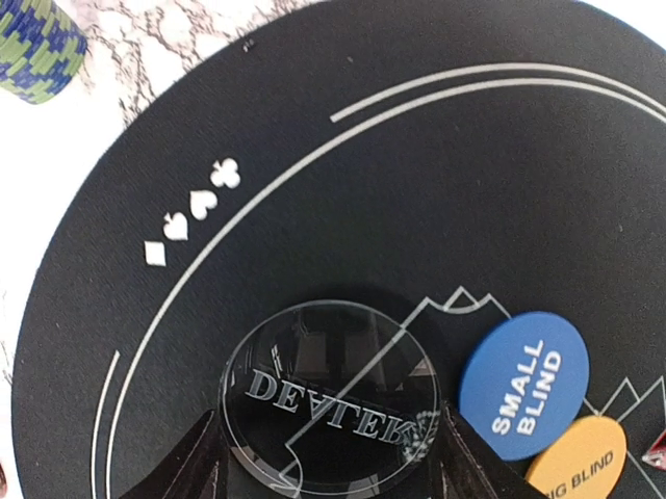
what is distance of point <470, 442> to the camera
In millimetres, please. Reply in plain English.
Looking through the camera, point <470, 442> is about 70 mm away.

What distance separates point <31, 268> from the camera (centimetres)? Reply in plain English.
From the viewpoint of this photo, point <31, 268> is 10.3 cm away.

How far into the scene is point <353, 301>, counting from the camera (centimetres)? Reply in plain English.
The distance between the lens and point <353, 301> is 9.9 cm.

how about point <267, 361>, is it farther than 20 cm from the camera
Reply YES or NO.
NO

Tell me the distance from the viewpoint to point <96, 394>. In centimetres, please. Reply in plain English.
From the lens, point <96, 394> is about 9.7 cm away.

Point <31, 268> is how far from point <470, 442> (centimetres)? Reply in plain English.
Going straight from point <470, 442> to point <31, 268> covers 15.1 cm.

